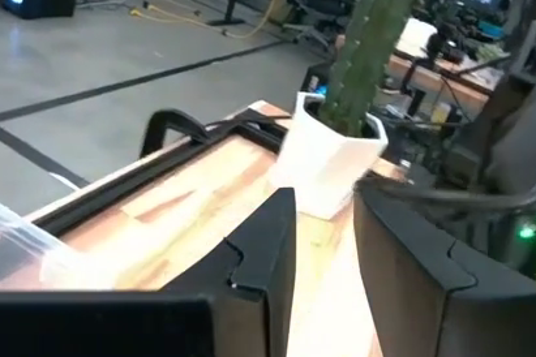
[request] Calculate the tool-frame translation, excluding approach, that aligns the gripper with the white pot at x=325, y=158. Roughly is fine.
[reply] Go 0.03 metres to the right and 0.16 metres down.
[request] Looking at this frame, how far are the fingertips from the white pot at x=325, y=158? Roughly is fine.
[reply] 0.45 metres in a straight line.
